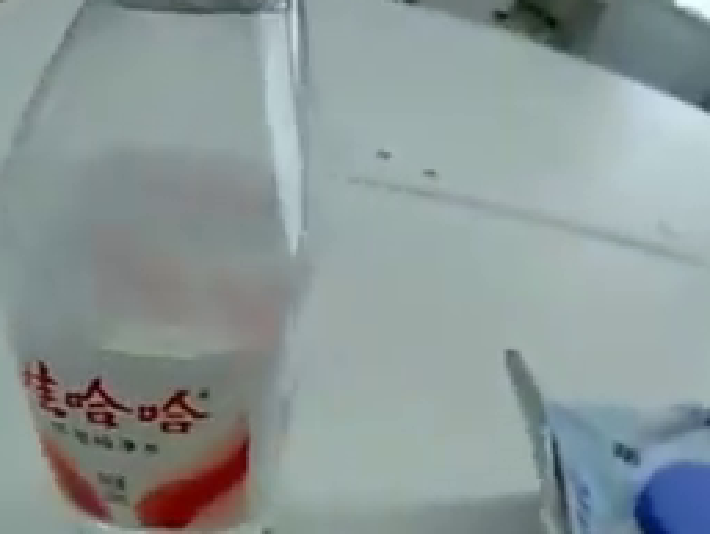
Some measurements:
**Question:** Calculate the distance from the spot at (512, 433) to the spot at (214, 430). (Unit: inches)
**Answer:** About 6 in.

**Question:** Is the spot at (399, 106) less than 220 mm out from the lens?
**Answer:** No.

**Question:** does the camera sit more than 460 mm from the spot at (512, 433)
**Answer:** No.

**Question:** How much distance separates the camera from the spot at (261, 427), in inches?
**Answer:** About 4 in.

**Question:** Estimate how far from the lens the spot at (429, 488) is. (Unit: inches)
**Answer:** About 8 in.

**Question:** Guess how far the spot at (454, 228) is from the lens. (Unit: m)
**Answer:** About 0.34 m.

